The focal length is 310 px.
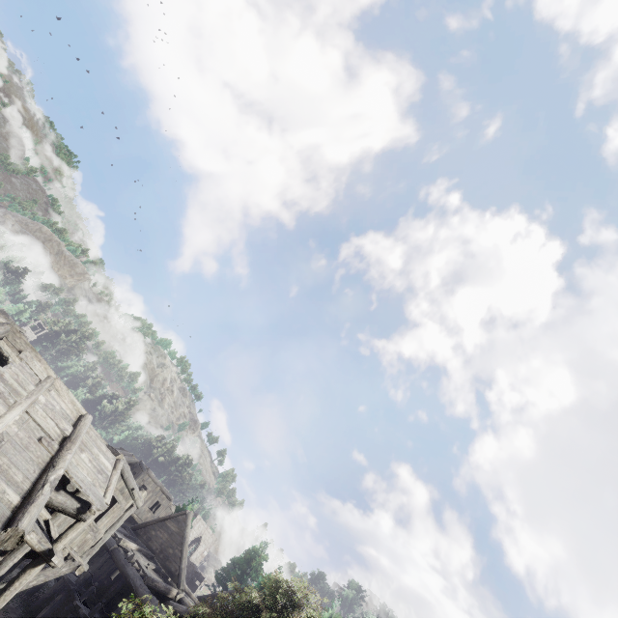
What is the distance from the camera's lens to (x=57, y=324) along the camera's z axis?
78.3 m

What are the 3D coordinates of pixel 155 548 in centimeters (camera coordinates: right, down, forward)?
(-1018, 1597, 2056)

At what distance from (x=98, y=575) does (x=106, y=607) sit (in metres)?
2.94

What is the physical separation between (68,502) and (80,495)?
8.08ft

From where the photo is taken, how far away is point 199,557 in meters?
46.9

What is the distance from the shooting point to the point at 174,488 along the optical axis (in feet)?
254

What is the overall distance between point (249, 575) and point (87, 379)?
57949mm

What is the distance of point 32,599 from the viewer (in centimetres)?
2039

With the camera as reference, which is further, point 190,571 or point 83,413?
point 190,571

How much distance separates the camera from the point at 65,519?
40.2 feet

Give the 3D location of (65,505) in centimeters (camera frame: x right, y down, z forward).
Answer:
(-823, 663, 1043)

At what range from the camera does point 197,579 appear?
140ft

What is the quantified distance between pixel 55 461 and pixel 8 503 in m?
2.06

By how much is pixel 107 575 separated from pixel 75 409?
1471 cm

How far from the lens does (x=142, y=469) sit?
99.4ft

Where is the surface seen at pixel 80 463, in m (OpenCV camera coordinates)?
(-8.36, 5.64, 11.31)

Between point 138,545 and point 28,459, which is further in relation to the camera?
point 138,545

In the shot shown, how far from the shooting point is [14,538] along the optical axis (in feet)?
24.4

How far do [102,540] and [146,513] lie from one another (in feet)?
67.2

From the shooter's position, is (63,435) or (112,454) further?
(112,454)

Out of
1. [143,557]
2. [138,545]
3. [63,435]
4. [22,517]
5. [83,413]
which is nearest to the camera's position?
[22,517]

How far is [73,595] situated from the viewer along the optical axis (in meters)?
16.6

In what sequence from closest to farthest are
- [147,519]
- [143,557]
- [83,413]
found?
[83,413], [143,557], [147,519]
